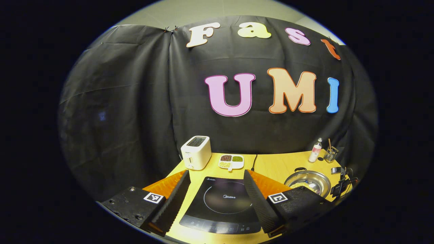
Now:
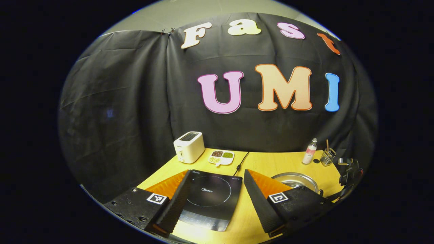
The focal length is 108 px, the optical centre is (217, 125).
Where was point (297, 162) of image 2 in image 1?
[304, 161]
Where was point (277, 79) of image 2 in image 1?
[287, 83]
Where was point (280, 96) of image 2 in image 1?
[289, 99]
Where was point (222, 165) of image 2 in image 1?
[234, 170]
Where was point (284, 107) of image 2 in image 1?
[292, 109]
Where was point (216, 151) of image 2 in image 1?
[224, 155]
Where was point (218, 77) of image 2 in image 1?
[228, 78]
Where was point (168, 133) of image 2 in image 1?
[170, 137]
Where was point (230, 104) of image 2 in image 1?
[239, 107]
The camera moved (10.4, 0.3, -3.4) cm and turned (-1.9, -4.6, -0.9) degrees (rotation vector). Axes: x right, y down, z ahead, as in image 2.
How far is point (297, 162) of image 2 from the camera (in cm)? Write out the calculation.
Match in image 1: (304, 161)
Lens distortion: too large to triangulate
Depth ≈ 49.2 cm
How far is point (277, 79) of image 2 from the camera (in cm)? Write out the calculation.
Match in image 1: (287, 83)
Lens distortion: too large to triangulate
Depth ≈ 45.7 cm
